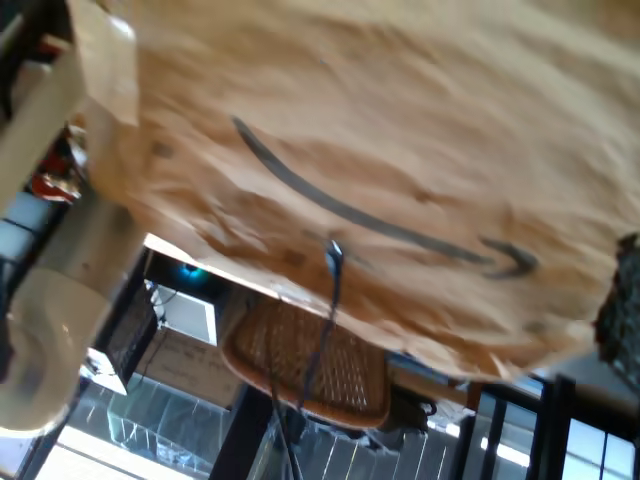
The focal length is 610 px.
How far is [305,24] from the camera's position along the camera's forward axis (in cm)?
35.2

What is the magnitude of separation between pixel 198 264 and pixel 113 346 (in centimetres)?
128.1

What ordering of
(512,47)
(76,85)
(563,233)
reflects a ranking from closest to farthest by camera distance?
(512,47)
(563,233)
(76,85)

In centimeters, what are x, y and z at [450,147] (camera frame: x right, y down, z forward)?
(8.8, -6.4, 40.4)

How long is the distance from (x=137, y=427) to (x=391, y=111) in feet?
9.85

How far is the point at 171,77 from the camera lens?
1.503 feet

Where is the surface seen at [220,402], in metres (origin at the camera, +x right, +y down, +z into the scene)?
(-0.403, 0.657, 2.534)

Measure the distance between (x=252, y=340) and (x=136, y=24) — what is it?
1.35 meters

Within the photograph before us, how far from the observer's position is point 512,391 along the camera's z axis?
115.47 inches

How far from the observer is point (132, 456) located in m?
3.23

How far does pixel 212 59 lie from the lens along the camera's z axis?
42.1 cm

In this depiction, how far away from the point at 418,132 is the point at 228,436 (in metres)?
2.31

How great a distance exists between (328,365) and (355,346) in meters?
0.14

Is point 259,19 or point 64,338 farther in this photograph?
point 64,338

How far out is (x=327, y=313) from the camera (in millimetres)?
695

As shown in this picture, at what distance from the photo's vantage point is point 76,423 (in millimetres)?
3035

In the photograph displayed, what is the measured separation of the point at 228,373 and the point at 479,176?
2.30 m

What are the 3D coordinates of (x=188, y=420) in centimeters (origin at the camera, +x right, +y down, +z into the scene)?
(-65.6, 89.6, 311.3)

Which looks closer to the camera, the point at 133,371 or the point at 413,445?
the point at 133,371

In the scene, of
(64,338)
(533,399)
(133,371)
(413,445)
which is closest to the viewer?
(64,338)

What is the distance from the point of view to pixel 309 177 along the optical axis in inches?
19.84

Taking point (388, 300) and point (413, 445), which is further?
point (413, 445)

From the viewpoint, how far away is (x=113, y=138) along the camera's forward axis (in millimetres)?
559
